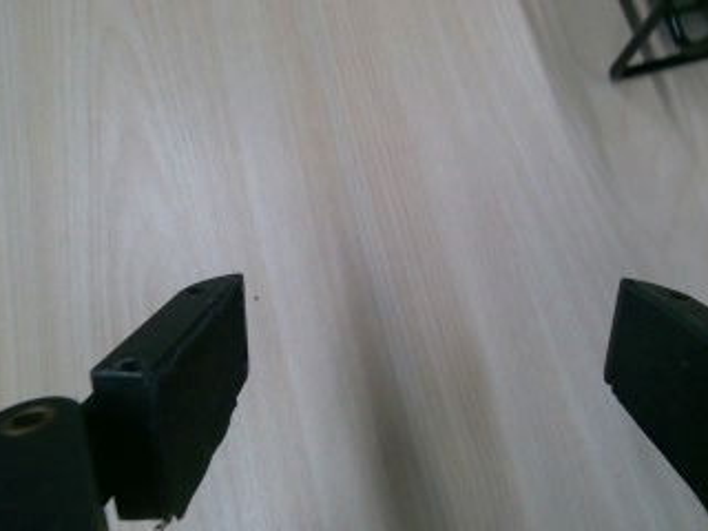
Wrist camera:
1. How far back from the lens is the surface at <607, 397> (m)? A rough figure will do.
0.14 meters
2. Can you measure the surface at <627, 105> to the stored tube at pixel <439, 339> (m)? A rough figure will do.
not visible
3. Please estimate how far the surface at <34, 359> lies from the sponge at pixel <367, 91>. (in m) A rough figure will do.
can't see any sponge
4. The surface at <76, 428> vs the rack: is the first one nearer the camera? Return a boolean.
true
5. how about the surface at <284, 107>, is it farther than 0.22 meters from the camera
Return a boolean.
false
